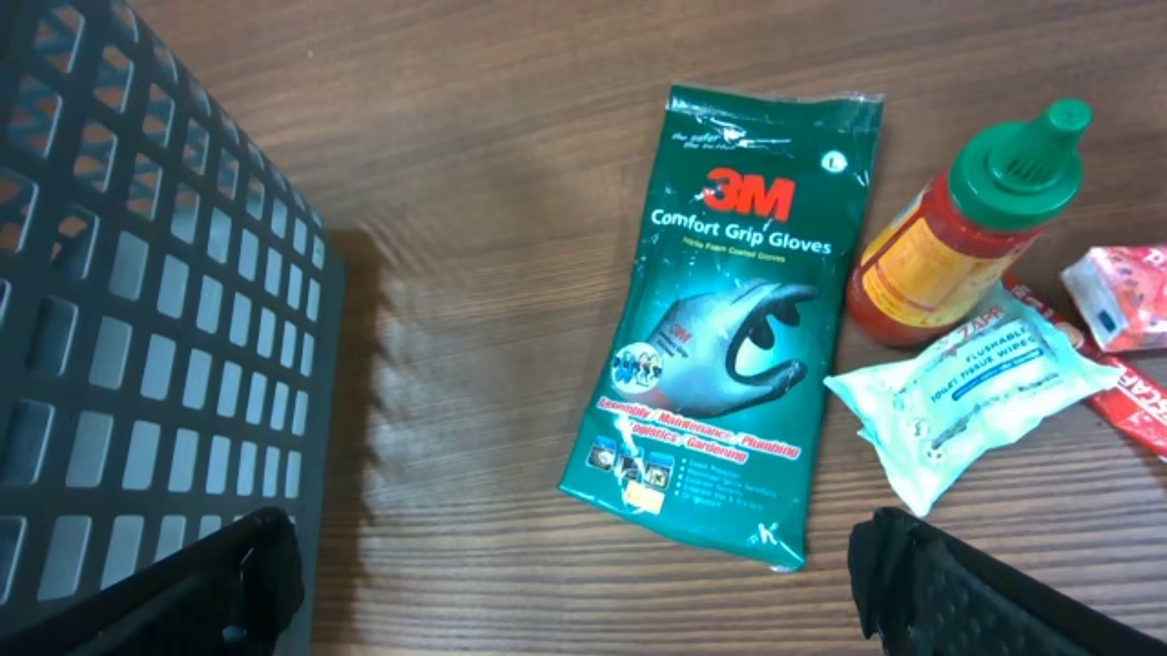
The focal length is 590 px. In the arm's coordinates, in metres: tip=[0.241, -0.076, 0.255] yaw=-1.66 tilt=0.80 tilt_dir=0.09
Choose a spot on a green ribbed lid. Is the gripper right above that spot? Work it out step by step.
Green ribbed lid: pixel (1014, 175)
Going straight down, the gripper lands at: (664, 535)
Offset right in the image ≈ 0.139 m
Offset up in the image ≈ 0.124 m
Image right, in the arm's axes = (cos(yaw), sin(yaw)) = (cos(-1.66), sin(-1.66)) = (-0.089, -0.996)
Image up, in the arm's axes = (-sin(yaw), cos(yaw)) = (0.996, -0.089)
Move = offset right × image right + offset up × image up = 0.139 × (-0.089, -0.996) + 0.124 × (0.996, -0.089) = (0.111, -0.149) m
Target = tip + move = (0.241, -0.076) + (0.111, -0.149) = (0.352, -0.225) m
Length of the move = √(0.111² + (-0.149)²) = 0.186 m
Lined up (within 0.02 m)? 0.186 ≥ 0.02, so no
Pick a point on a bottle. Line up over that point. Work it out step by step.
Bottle: pixel (970, 225)
Going straight down, the gripper lands at: (664, 535)
Offset right in the image ≈ 0.131 m
Offset up in the image ≈ 0.116 m
Image right, in the arm's axes = (cos(yaw), sin(yaw)) = (cos(-1.66), sin(-1.66)) = (-0.089, -0.996)
Image up, in the arm's axes = (-sin(yaw), cos(yaw)) = (0.996, -0.089)
Move = offset right × image right + offset up × image up = 0.131 × (-0.089, -0.996) + 0.116 × (0.996, -0.089) = (0.104, -0.141) m
Target = tip + move = (0.241, -0.076) + (0.104, -0.141) = (0.345, -0.217) m
Length of the move = √(0.104² + (-0.141)²) = 0.175 m
Already lined up (within 0.02 m)? 0.175 ≥ 0.02, so no
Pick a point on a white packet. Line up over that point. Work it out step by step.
White packet: pixel (950, 403)
Going straight down, the gripper lands at: (664, 535)
Offset right in the image ≈ 0.152 m
Offset up in the image ≈ 0.065 m
Image right, in the arm's axes = (cos(yaw), sin(yaw)) = (cos(-1.66), sin(-1.66)) = (-0.089, -0.996)
Image up, in the arm's axes = (-sin(yaw), cos(yaw)) = (0.996, -0.089)
Move = offset right × image right + offset up × image up = 0.152 × (-0.089, -0.996) + 0.065 × (0.996, -0.089) = (0.051, -0.157) m
Target = tip + move = (0.241, -0.076) + (0.051, -0.157) = (0.292, -0.233) m
Length of the move = √(0.051² + (-0.157)²) = 0.165 m
Already lined up (within 0.02 m)? 0.165 ≥ 0.02, so no
